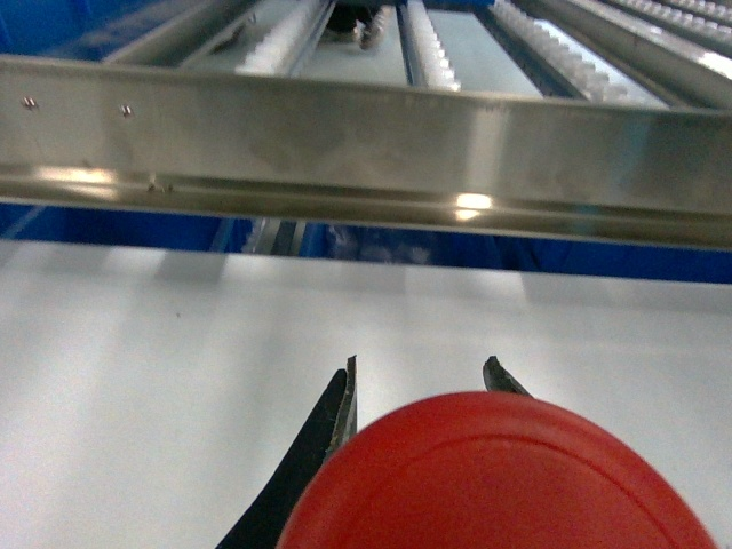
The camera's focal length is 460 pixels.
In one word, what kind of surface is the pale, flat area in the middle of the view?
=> Table
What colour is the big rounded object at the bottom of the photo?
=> Bright red
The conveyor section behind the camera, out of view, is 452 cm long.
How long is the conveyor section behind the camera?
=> The conveyor section behind the camera is 452 cm long.
Where along the depth axis is the spot at (503,482), counting from the camera (millimeters)?
=> It's roughly 65 mm from the lens.
I want the one farther from the camera, the white table at (173,379) or the spot at pixel (366,293).
=> Farther: the spot at pixel (366,293)
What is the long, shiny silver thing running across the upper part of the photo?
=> A metal beam or rail
